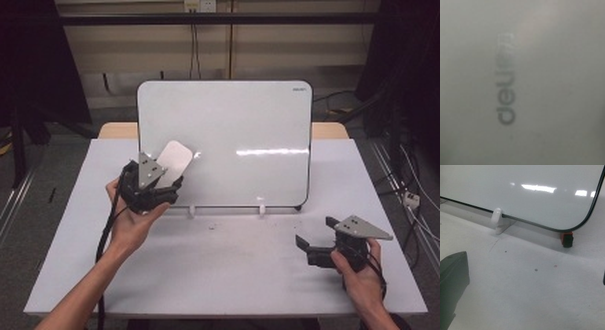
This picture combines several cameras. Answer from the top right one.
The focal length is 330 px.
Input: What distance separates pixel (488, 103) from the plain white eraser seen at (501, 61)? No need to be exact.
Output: 1 centimeter
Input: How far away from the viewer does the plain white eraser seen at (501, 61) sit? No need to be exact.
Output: 8 centimeters
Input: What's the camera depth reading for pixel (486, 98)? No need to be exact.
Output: 8 centimeters
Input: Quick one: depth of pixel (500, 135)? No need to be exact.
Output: 8 centimeters
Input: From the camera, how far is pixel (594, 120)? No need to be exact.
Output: 9 centimeters
